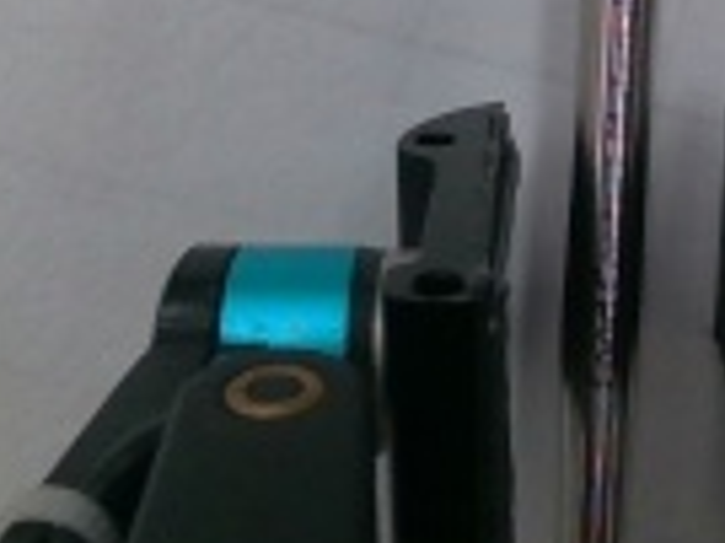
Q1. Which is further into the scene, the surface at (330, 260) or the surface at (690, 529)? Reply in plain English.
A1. Looks like the surface at (690, 529).

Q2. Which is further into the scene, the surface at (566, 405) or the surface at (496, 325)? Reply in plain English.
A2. Looks like the surface at (566, 405).

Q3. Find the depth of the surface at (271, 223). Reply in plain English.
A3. That's 112 mm.

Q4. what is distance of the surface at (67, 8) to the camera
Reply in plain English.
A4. I'd estimate 112 mm.

